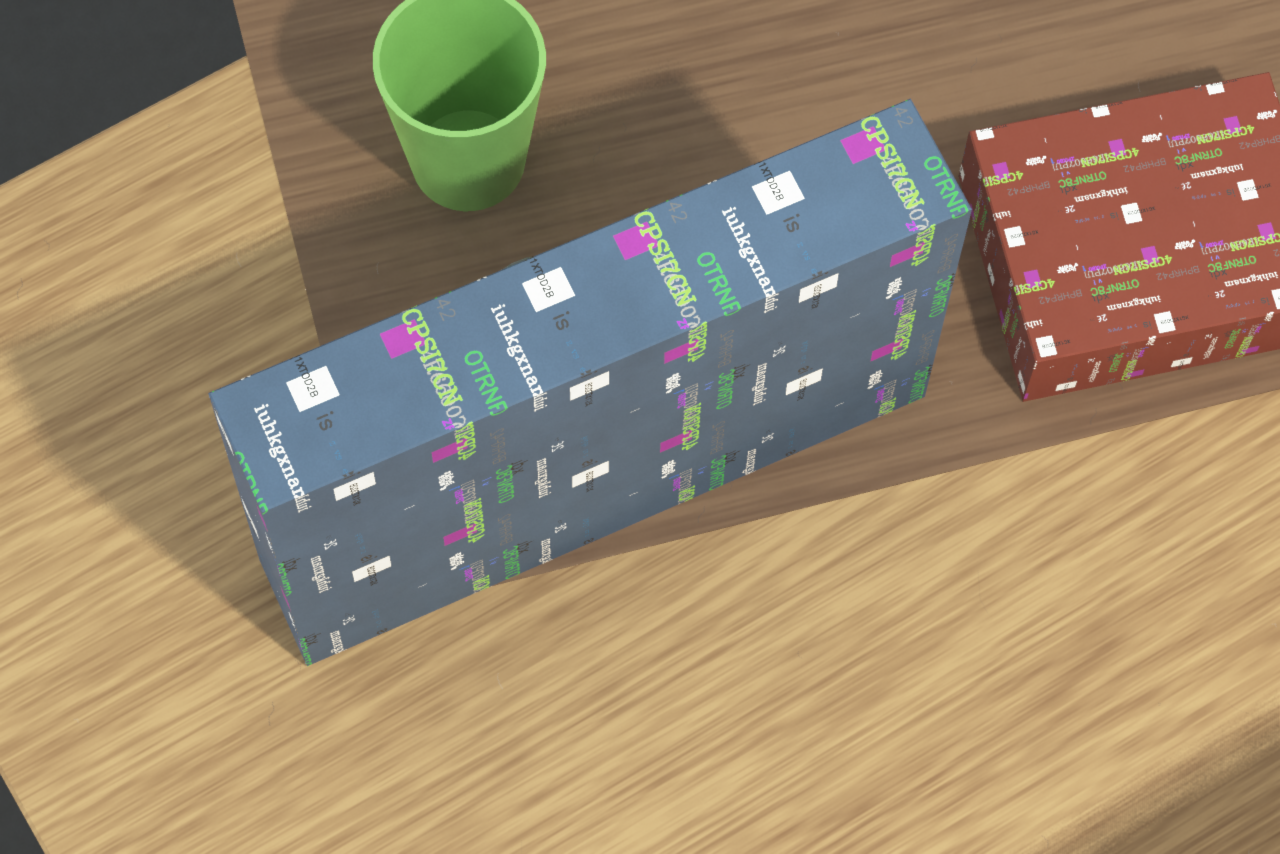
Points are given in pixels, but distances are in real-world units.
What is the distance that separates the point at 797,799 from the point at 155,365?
1.170 feet

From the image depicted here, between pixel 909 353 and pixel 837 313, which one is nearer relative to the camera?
pixel 837 313

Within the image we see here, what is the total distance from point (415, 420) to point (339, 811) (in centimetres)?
23.5

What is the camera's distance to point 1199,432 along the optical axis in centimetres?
149.0

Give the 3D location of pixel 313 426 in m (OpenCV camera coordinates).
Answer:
(-0.127, 0.000, 1.265)

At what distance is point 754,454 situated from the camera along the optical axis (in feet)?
4.781

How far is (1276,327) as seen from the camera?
1475 millimetres

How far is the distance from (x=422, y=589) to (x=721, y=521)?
144 mm

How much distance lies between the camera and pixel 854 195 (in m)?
1.303

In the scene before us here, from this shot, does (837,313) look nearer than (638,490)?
Yes

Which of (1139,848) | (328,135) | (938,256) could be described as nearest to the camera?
(938,256)

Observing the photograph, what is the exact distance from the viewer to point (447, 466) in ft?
4.258

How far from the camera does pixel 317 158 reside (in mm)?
1534

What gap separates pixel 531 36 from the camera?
145.0cm

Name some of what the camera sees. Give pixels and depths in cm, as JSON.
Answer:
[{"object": "box", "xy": [596, 381], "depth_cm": 128.7}]

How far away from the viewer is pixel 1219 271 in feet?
4.804

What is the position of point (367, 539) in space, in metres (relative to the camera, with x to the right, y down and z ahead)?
(-0.112, 0.046, 1.332)

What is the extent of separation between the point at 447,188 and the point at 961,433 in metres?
0.262
